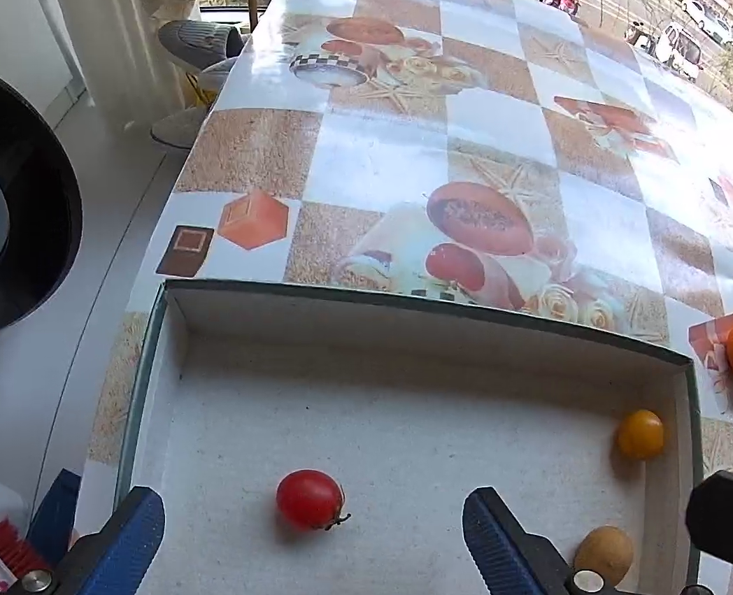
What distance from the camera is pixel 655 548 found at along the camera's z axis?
0.433 ft

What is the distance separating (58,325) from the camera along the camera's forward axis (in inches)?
27.23

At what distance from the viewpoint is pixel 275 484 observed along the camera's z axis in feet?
0.440

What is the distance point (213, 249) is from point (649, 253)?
0.765 feet

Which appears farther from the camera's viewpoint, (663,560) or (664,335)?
(664,335)

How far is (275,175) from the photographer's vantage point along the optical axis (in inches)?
7.71

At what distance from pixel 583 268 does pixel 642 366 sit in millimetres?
60

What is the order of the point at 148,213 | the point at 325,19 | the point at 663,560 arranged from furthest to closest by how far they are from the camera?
the point at 148,213 → the point at 325,19 → the point at 663,560

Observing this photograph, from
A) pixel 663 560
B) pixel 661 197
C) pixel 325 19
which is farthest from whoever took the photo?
pixel 325 19

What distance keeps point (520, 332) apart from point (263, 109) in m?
0.173

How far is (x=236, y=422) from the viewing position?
0.466 ft

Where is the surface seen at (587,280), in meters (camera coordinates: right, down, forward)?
(0.110, -0.013, 0.196)

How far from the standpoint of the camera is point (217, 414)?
14.2 cm

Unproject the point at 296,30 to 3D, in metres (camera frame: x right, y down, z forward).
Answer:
(-0.042, -0.192, 0.261)

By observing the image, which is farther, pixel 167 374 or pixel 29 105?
pixel 29 105

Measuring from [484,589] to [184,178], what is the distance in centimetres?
22.0

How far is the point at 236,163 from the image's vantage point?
0.648 feet

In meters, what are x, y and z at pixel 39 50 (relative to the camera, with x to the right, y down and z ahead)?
(-0.742, -0.658, 0.698)

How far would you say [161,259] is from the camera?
171mm

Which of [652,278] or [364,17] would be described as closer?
[652,278]

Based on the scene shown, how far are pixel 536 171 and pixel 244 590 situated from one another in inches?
9.53

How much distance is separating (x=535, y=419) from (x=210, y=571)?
13.5 cm

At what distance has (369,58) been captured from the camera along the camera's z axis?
25.2cm
